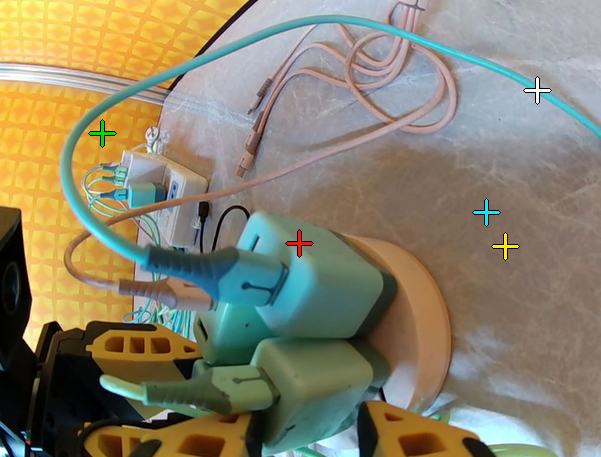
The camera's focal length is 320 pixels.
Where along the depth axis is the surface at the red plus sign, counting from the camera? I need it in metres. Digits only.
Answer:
0.091
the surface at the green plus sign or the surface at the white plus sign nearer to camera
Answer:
surface at the white plus sign
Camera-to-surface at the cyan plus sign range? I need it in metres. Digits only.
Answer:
0.114
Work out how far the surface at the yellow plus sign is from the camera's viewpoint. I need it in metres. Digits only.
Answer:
0.106
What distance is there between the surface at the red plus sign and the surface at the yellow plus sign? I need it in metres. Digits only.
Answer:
0.081
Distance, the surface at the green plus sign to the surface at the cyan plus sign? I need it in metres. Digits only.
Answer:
0.759
